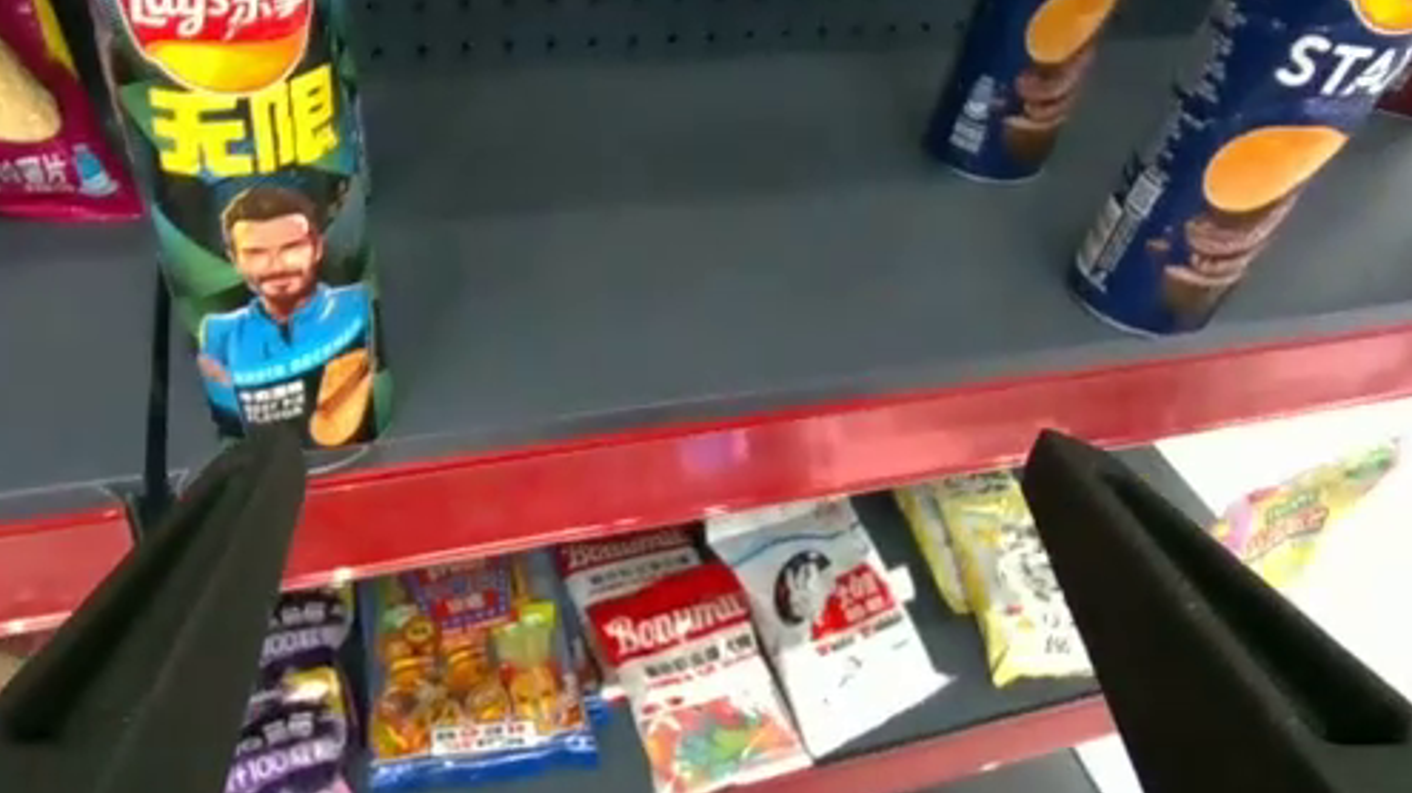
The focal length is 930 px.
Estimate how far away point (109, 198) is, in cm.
42.0
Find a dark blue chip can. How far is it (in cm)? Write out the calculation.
Location: (1022, 124)
Opposite edges: (964, 38), (1079, 88)
Size in the image = √((1079 − 964)² + (88 − 38)²) = 125 px
Actual size ≈ 6.3 cm
Distance = focal length × actual size / size in the image = 930 × 6.3 / 125 = 46.9 cm
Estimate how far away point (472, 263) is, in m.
0.418
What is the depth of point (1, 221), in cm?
41.6
